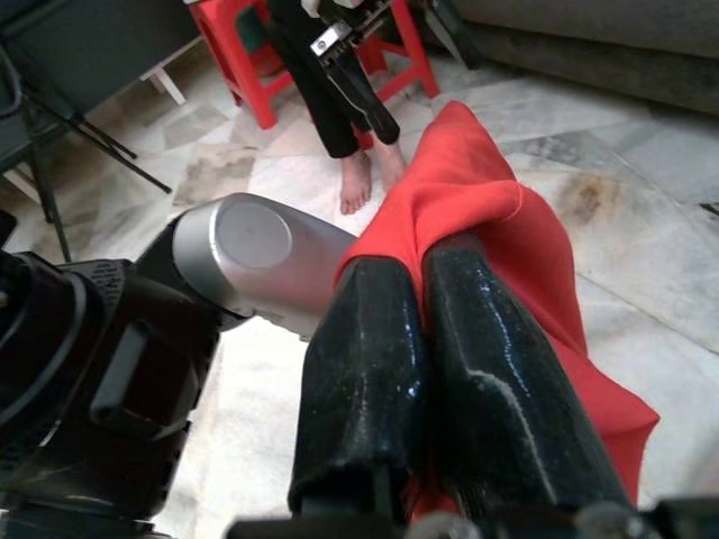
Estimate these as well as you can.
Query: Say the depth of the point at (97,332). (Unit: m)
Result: 0.215 metres
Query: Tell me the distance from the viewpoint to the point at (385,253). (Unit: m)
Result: 0.078 metres
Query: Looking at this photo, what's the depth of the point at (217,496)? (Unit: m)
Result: 0.925 metres
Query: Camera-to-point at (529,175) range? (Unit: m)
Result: 1.077 metres
